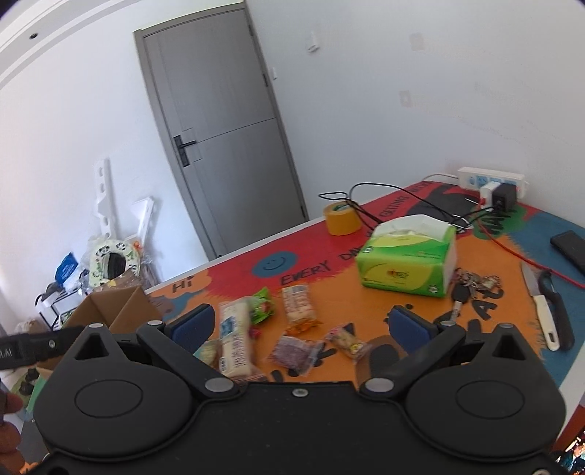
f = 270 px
Quick one: the spot at x=278, y=316 or the spot at x=202, y=145, which is farther out from the camera?
Farther: the spot at x=202, y=145
How far are the spot at x=202, y=145 and the spot at x=110, y=382 from each other? Roughly is fine.
Best guess: 200 centimetres.
Quick one: depth of the spot at x=110, y=382? Roughly is fine.
About 5 centimetres.
